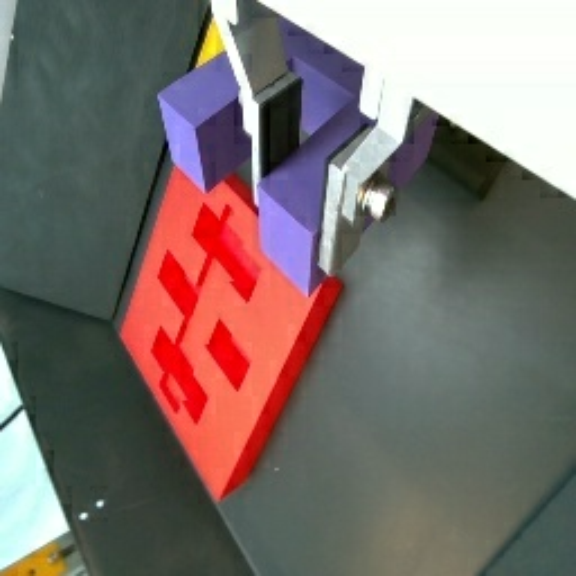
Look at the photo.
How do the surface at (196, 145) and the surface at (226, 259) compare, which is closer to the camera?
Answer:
The surface at (196, 145).
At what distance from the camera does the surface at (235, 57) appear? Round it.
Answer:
Around 5 inches.
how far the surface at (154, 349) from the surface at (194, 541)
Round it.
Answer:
Around 7 inches.
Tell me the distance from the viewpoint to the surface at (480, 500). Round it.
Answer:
Around 12 inches.
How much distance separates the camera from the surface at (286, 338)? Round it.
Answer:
Around 14 inches.
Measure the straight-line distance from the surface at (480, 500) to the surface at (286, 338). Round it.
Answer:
Around 8 inches.
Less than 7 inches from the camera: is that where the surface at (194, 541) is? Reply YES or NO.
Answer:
NO.
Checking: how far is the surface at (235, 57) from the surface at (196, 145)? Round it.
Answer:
Around 2 inches.
